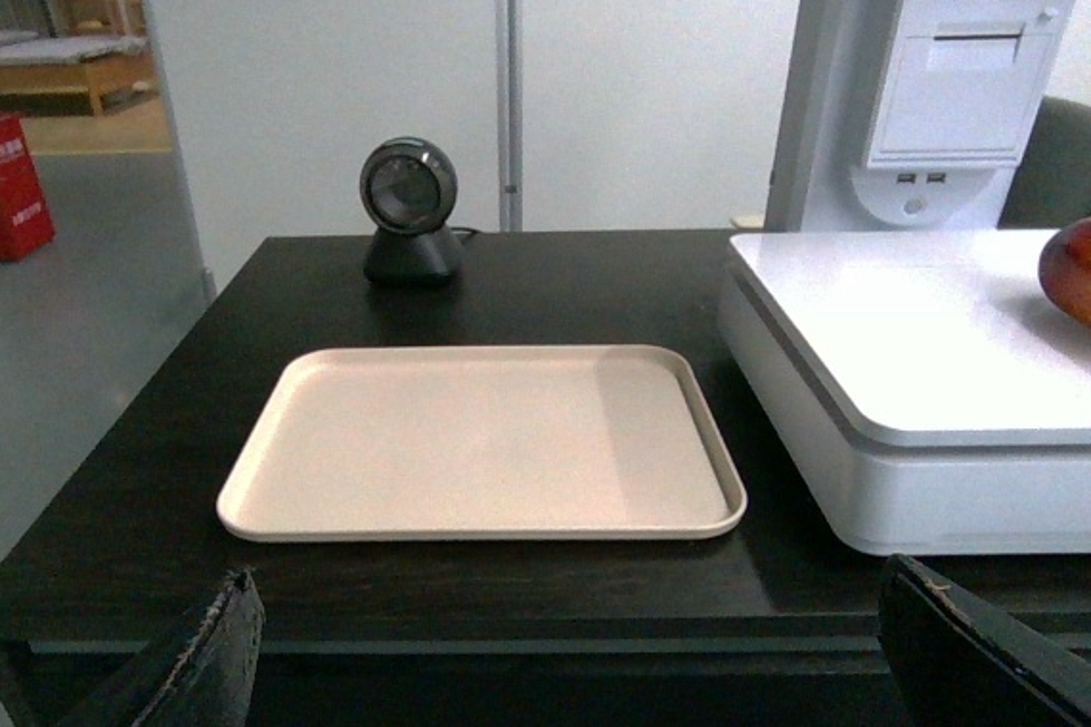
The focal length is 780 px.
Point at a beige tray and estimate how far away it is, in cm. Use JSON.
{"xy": [374, 440], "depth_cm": 51.6}
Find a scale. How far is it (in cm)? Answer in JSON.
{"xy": [889, 435], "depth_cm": 35.6}
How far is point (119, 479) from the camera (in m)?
0.486
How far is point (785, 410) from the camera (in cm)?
46.2
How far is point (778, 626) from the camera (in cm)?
37.5
